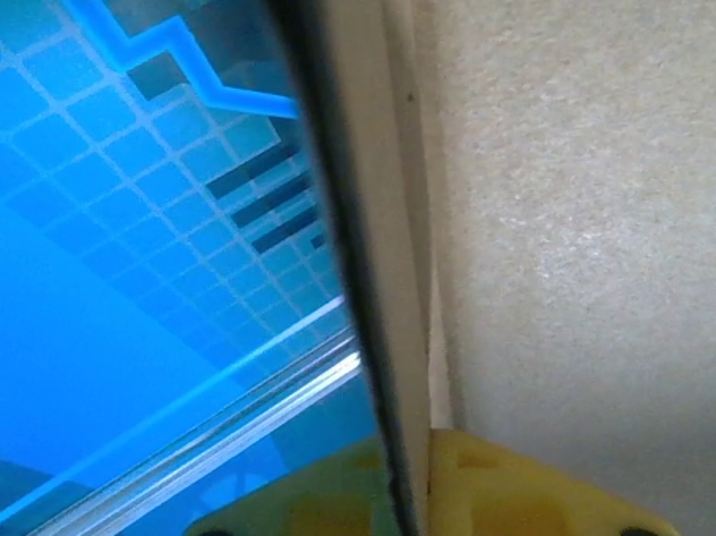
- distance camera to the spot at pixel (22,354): 51.9 centimetres.
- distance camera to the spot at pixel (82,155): 41.0 centimetres.
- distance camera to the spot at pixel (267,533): 6.6 centimetres.
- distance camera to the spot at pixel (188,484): 72.6 centimetres.
